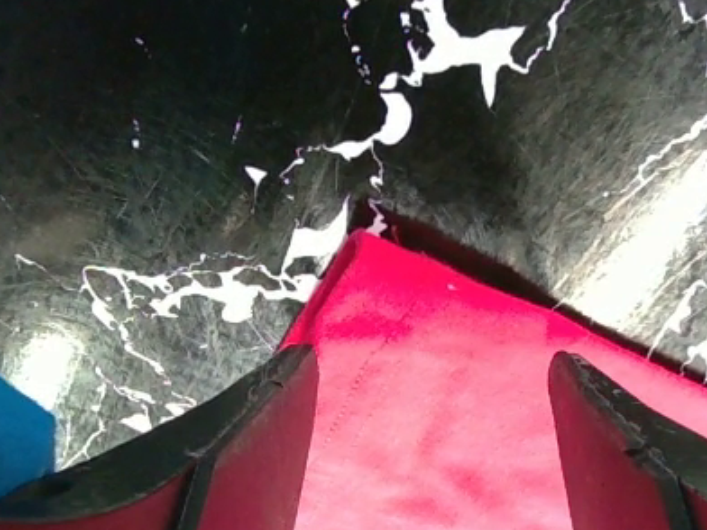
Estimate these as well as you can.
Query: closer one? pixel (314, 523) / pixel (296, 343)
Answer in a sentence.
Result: Checking pixel (314, 523) against pixel (296, 343), the one with less depth is pixel (296, 343).
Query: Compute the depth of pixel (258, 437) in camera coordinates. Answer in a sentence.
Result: The image puts pixel (258, 437) at a depth of 10.5 centimeters.
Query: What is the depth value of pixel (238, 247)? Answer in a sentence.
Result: Along the camera's viewing axis, pixel (238, 247) is 14.7 centimeters out.
